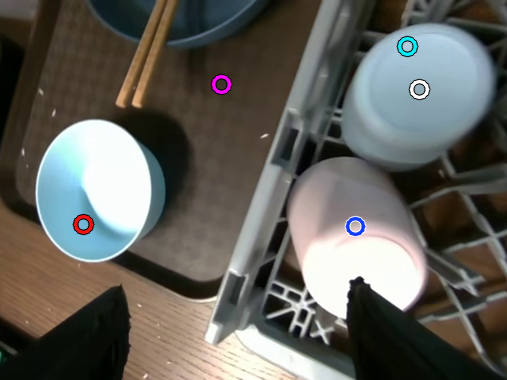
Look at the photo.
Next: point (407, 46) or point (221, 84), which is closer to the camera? Point (407, 46).
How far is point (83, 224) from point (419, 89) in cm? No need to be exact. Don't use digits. Thirty centimetres.
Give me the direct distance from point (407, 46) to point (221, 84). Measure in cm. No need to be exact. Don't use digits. Seventeen centimetres.
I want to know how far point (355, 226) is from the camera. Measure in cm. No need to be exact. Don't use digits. Seventeen centimetres.
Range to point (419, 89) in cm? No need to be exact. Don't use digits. Sixteen centimetres.
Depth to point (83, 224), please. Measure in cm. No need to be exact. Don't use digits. Thirty-two centimetres.
